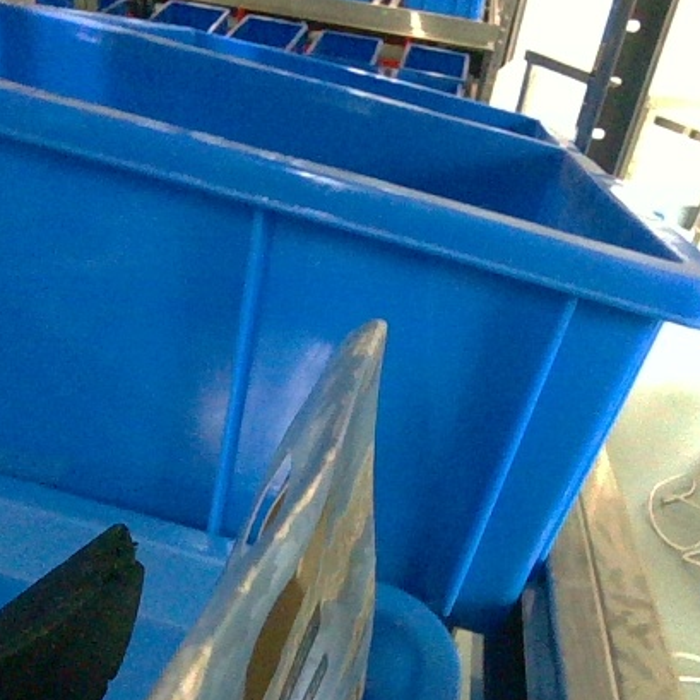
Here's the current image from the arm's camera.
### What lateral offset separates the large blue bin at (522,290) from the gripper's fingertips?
3.9 centimetres to the right, approximately.

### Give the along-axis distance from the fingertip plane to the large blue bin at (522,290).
Roughly 12.7 centimetres.

